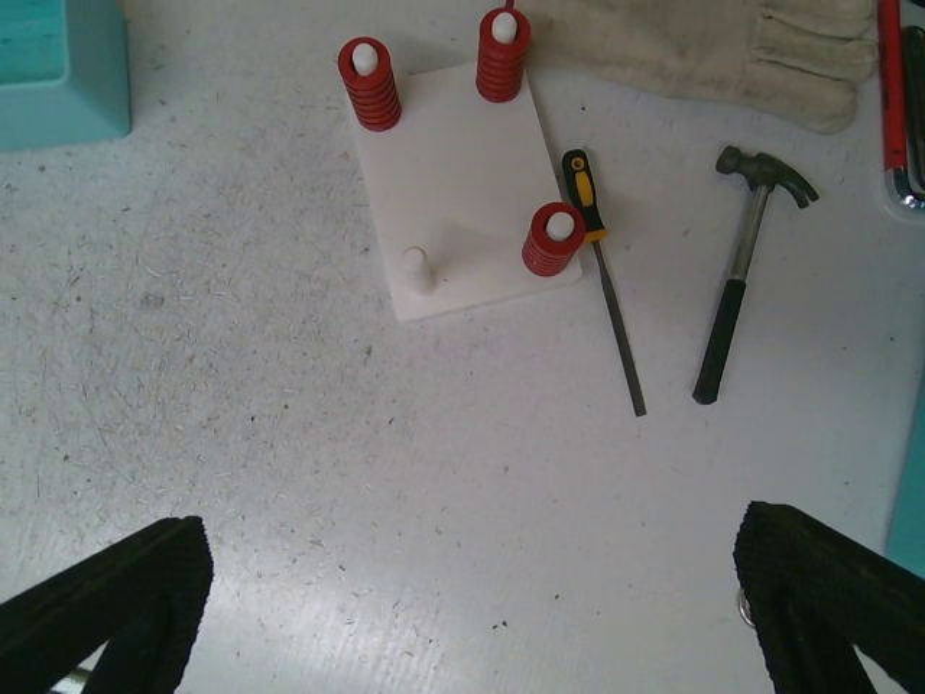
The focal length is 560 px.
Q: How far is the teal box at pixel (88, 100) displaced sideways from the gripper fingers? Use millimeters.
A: left 233 millimeters
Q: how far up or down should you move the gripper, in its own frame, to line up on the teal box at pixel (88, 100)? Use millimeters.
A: up 53 millimeters
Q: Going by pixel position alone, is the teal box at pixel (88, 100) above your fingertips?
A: yes
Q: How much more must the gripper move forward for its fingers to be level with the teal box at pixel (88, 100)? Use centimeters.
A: 29.7 centimeters
